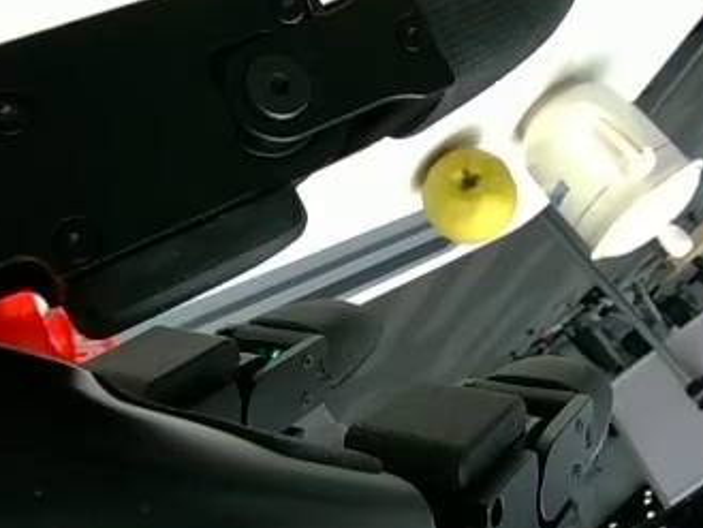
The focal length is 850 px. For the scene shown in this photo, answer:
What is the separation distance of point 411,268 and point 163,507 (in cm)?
60.9

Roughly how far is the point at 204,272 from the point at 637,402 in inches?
68.82

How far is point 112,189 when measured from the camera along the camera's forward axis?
0.254 feet

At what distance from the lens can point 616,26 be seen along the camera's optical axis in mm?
528

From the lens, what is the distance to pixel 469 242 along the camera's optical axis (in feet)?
1.693

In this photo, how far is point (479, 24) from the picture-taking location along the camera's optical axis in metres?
0.097

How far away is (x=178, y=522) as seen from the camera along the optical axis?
64 mm

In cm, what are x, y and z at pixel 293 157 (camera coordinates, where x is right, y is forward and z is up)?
(-0.6, 8.6, 1.1)

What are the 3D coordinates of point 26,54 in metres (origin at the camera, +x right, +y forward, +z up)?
(-0.028, 0.076, 0.018)

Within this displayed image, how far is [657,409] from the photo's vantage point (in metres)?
1.662

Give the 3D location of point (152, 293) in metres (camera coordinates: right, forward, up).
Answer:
(-0.019, 0.082, -0.003)

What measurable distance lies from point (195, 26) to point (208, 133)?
0.035 feet

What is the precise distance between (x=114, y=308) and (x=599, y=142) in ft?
1.562

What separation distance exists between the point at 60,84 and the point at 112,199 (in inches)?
0.43

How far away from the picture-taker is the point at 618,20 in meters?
0.524

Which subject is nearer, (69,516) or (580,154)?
(69,516)

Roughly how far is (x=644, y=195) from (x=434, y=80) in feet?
1.433

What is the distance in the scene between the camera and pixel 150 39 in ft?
0.264

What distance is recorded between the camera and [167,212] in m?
0.079
